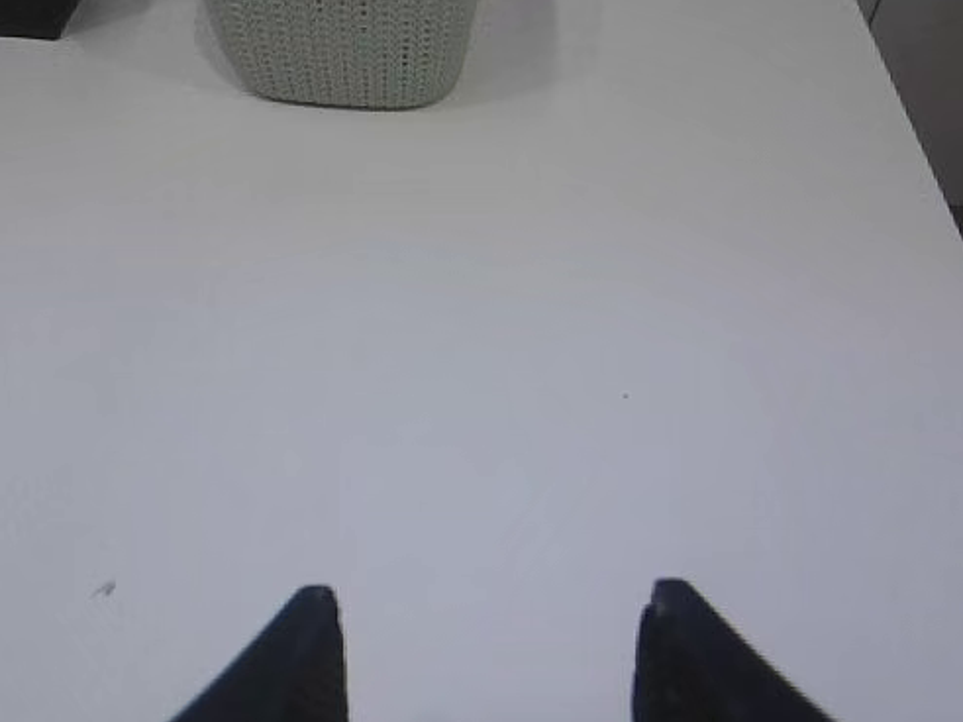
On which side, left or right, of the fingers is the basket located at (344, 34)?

left

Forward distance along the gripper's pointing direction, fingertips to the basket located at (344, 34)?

0.428 metres

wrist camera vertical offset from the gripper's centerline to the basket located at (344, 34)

up 0.043 metres

